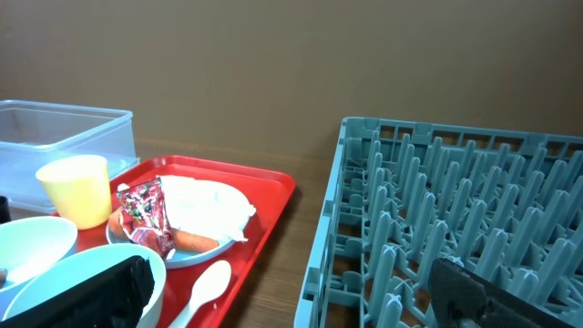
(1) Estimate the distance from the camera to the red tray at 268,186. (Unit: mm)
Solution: 522 mm
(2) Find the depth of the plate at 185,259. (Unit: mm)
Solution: 328 mm
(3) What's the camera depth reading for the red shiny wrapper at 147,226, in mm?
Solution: 351 mm
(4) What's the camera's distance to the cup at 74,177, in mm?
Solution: 373 mm
